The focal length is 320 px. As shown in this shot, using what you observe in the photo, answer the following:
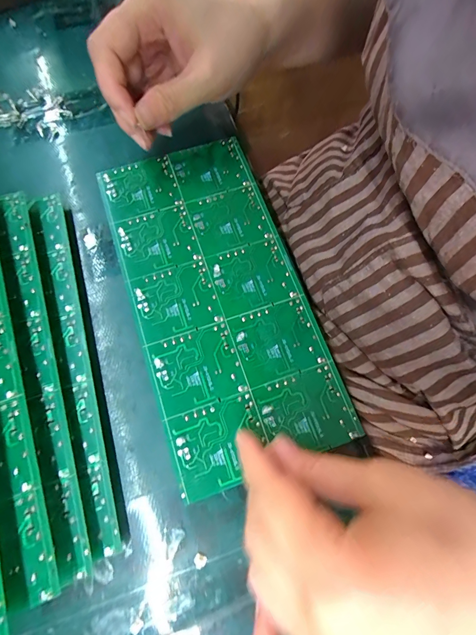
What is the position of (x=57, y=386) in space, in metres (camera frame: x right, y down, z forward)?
(-0.101, 0.039, 0.179)

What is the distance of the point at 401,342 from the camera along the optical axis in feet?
0.853

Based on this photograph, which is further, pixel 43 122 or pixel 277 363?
pixel 43 122

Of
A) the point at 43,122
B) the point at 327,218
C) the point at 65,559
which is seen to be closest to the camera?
the point at 65,559

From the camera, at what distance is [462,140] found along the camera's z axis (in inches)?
6.23

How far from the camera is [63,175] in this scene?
233mm

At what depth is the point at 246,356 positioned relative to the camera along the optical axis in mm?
196

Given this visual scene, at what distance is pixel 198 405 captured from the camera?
0.613ft

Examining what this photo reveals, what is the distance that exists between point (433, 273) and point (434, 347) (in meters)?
0.058

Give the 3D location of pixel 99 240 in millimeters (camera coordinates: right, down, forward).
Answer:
(-98, -54, 226)

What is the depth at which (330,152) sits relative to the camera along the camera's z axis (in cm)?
32.9

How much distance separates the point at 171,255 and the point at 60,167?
0.112m

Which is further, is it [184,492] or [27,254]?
[27,254]

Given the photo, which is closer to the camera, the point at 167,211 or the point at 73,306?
the point at 73,306

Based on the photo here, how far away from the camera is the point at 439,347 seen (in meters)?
0.247

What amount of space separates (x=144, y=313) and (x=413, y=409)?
246 mm

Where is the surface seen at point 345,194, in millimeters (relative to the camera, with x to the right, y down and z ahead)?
(98, -113, 294)

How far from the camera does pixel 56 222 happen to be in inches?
8.57

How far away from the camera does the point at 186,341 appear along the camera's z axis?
0.199m

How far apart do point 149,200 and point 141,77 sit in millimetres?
76

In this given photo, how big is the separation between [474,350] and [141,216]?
0.930ft

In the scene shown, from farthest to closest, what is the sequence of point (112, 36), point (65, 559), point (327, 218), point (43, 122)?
point (327, 218)
point (43, 122)
point (112, 36)
point (65, 559)

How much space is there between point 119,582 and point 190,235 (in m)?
0.203
